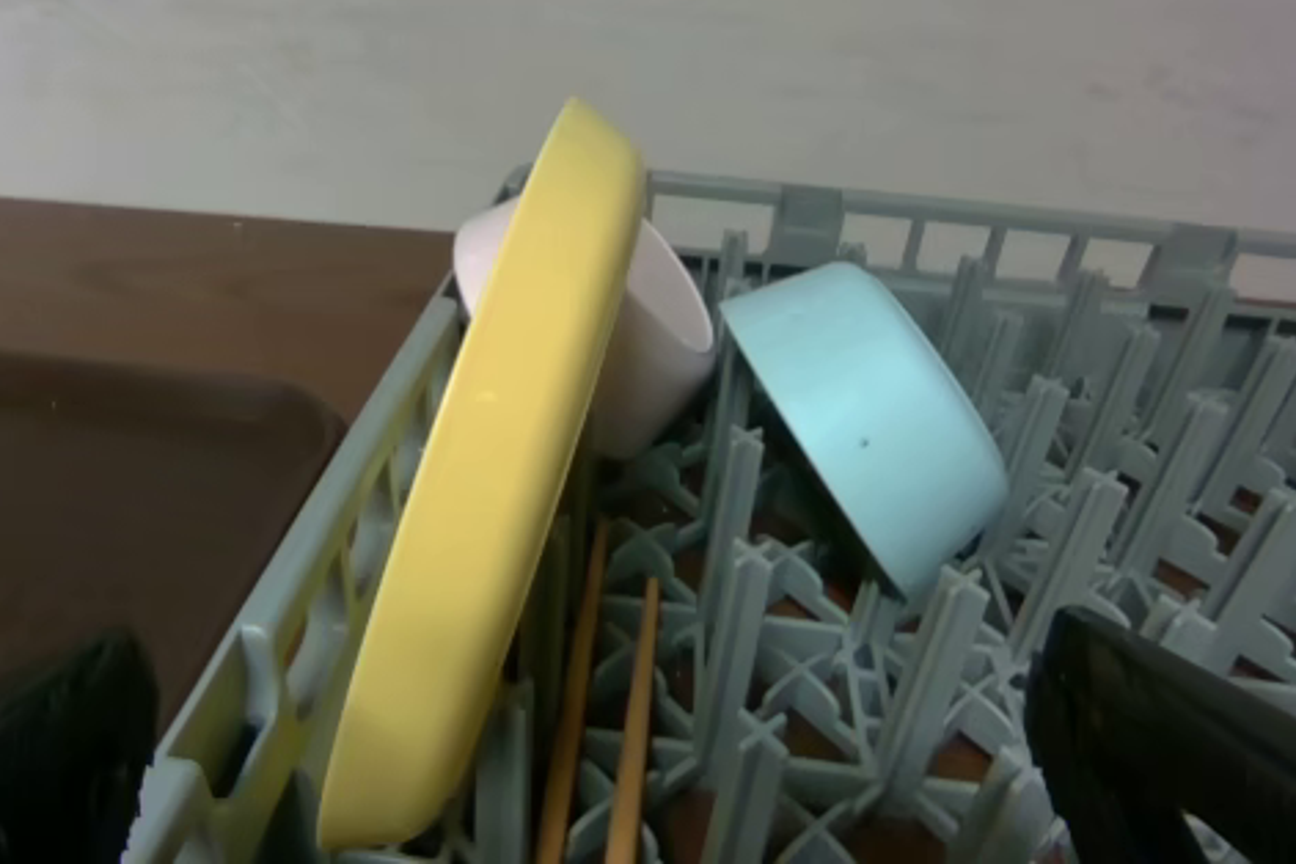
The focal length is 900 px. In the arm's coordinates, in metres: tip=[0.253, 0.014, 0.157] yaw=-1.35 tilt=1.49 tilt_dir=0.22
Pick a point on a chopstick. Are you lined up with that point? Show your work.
Chopstick: pixel (631, 766)
Spot straight below the gripper: below the picture
Offset right in the picture: about 0.019 m
Offset up in the picture: about 0.093 m
Picture right, in the arm's axes = (cos(yaw), sin(yaw)) = (cos(-1.35), sin(-1.35)) = (0.219, -0.976)
Picture up, in the arm's axes = (-sin(yaw), cos(yaw)) = (0.976, 0.219)
Move = offset right * picture right + offset up * picture up = 0.019 * (0.219, -0.976) + 0.093 * (0.976, 0.219) = (0.095, 0.002) m
Target = tip + move = (0.253, 0.014) + (0.095, 0.002) = (0.348, 0.016) m
Distance to move = sqrt(0.095^2 + 0.002^2) = 0.095 m
Lined up (within 0.02 m)? 0.095 >= 0.02, so no
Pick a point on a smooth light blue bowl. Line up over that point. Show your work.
Smooth light blue bowl: pixel (851, 372)
Spot straight below the gripper: below the picture
Offset right in the picture: about 0.082 m
Offset up in the picture: about 0.166 m
Picture right, in the arm's axes = (cos(yaw), sin(yaw)) = (cos(-1.35), sin(-1.35)) = (0.219, -0.976)
Picture up, in the arm's axes = (-sin(yaw), cos(yaw)) = (0.976, 0.219)
Move = offset right * picture right + offset up * picture up = 0.082 * (0.219, -0.976) + 0.166 * (0.976, 0.219) = (0.180, -0.044) m
Target = tip + move = (0.253, 0.014) + (0.180, -0.044) = (0.433, -0.030) m
Distance to move = sqrt(0.180^2 + (-0.044)^2) = 0.185 m
Already lined up (within 0.02 m)? 0.185 >= 0.02, so no
